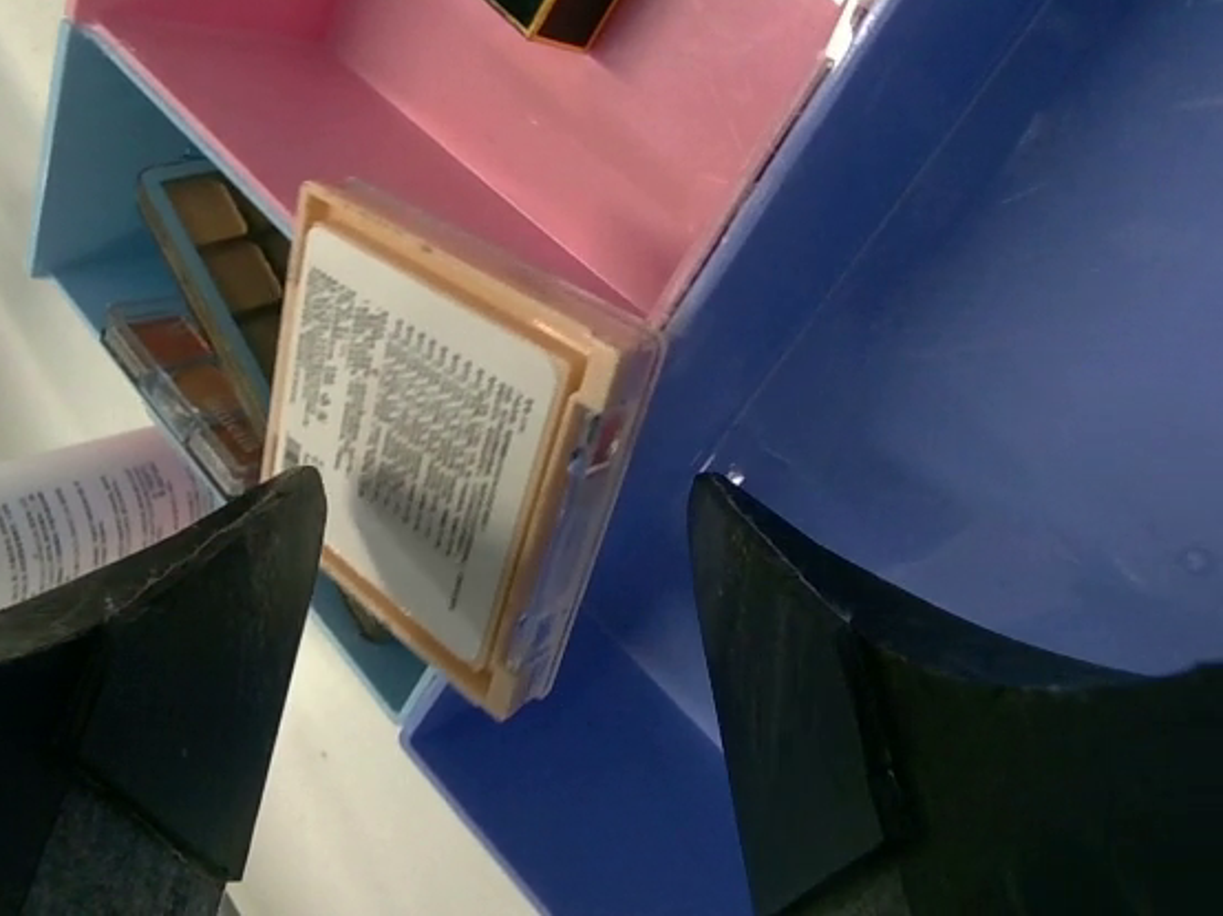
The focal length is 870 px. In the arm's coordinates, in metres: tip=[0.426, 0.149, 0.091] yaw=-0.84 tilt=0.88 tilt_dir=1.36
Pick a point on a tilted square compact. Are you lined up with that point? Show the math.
Tilted square compact: at (418, 431)
Spot straight below the gripper: (501, 491)
Offset right in the image: about -0.006 m
Offset up in the image: about 0.012 m
Image right, in the arm's axes = (cos(yaw), sin(yaw)) = (cos(-0.84), sin(-0.84)) = (0.667, -0.745)
Image up, in the arm's axes = (-sin(yaw), cos(yaw)) = (0.745, 0.667)
Move = offset right * image right + offset up * image up = -0.006 * (0.667, -0.745) + 0.012 * (0.745, 0.667) = (0.005, 0.012) m
Target = tip + move = (0.426, 0.149) + (0.005, 0.012) = (0.431, 0.161) m
Length of the move = sqrt(0.005^2 + 0.012^2) = 0.013 m
Lined up (within 0.02 m)? 0.013 < 0.02, so yes
